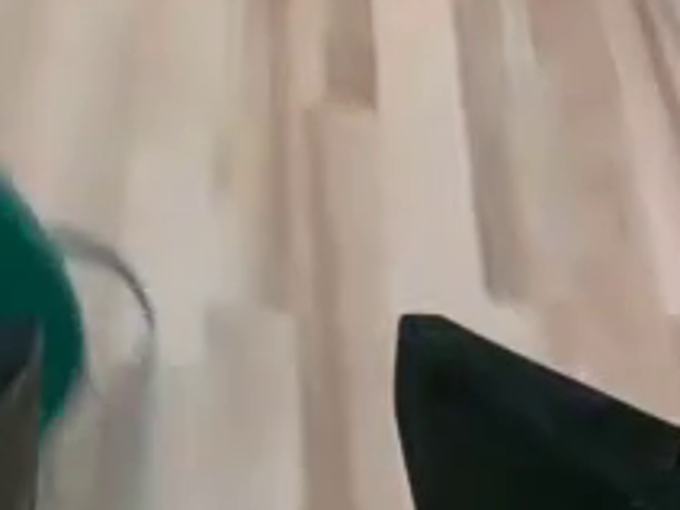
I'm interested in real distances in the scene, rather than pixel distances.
Prompt: Quick check: how far is the spot at 277,52 from the spot at 598,43? Reply in plain English.
Response: A straight line from the spot at 277,52 to the spot at 598,43 would be 183 mm long.

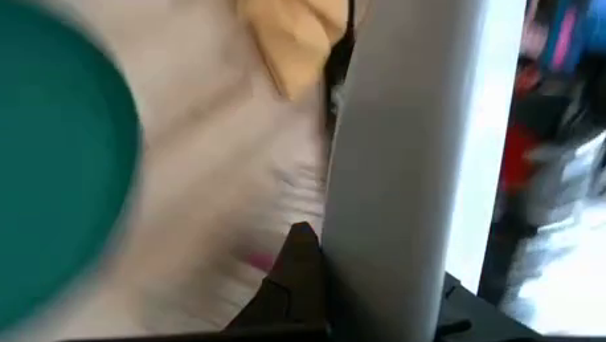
Prompt: Quick check: how far is the spot at 23,88 from the spot at 601,341? Reply in plain English.
Response: A straight line from the spot at 23,88 to the spot at 601,341 would be 359 mm long.

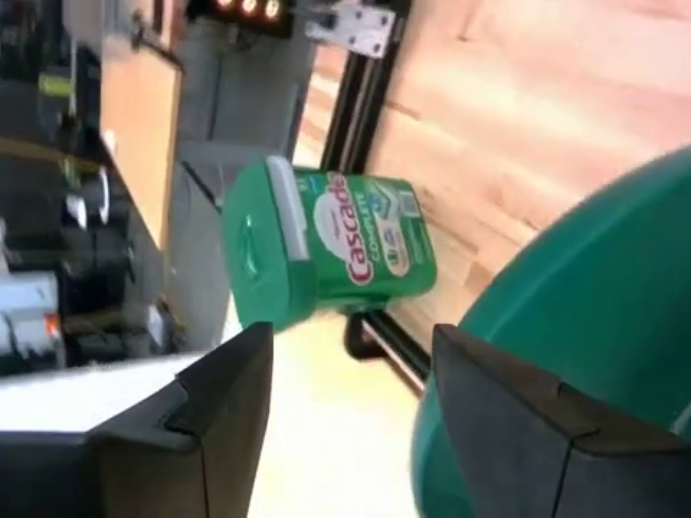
Prompt: Quick check: how far is the spot at 69,229 from the spot at 655,41? Reply in plain English.
Response: A straight line from the spot at 69,229 to the spot at 655,41 would be 4414 mm long.

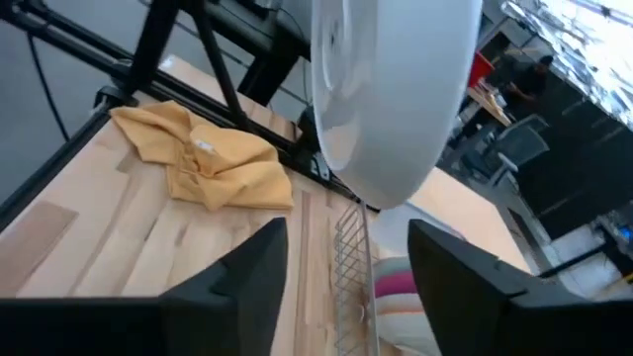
Prompt: Quick check: how far is the spot at 555,201 from the spot at 6,31? Reply in plain English.
Response: A straight line from the spot at 555,201 to the spot at 6,31 would be 5004 mm long.

